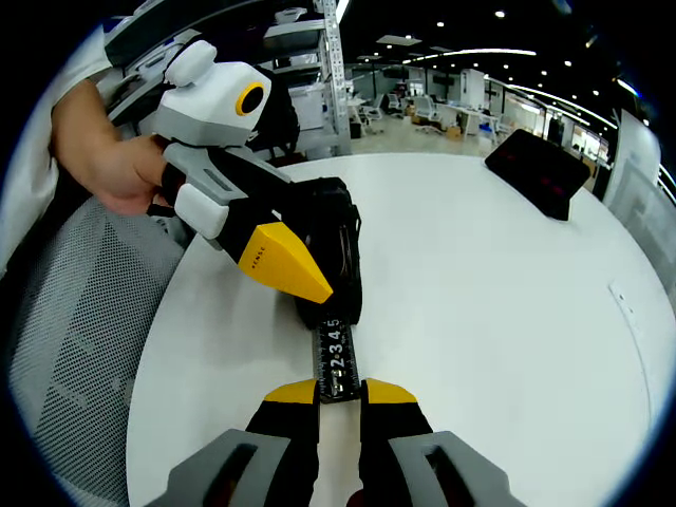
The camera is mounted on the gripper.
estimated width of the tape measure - 2.2 cm
